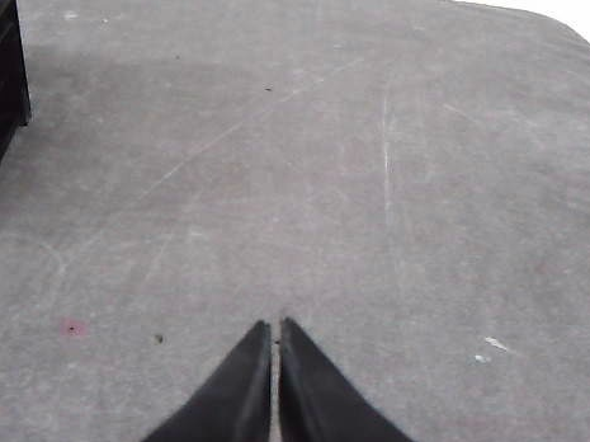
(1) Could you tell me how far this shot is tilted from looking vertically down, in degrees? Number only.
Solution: 51
